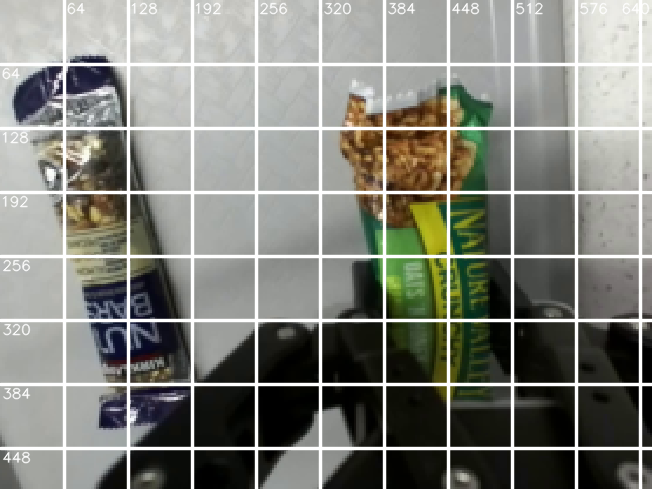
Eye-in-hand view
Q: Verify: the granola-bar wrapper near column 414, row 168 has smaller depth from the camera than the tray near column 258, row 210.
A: yes
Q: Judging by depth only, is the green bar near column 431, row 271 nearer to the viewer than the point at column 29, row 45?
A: yes
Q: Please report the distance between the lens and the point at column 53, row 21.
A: The scene depth at the point at column 53, row 21 is 202 mm.
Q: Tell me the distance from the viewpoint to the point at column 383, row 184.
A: From the lens, the point at column 383, row 184 is about 141 mm away.
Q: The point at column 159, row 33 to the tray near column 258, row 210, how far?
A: The segment joining the point at column 159, row 33 and the tray near column 258, row 210 has a length of 82 mm.
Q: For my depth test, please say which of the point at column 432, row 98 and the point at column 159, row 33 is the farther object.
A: Looking at the point at column 432, row 98 and the point at column 159, row 33, the one further back is the point at column 159, row 33.
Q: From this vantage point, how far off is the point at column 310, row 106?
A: The point at column 310, row 106 has a depth from the camera of 203 mm.
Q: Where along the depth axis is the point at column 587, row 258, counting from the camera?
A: Along the camera's viewing axis, the point at column 587, row 258 is 213 mm out.
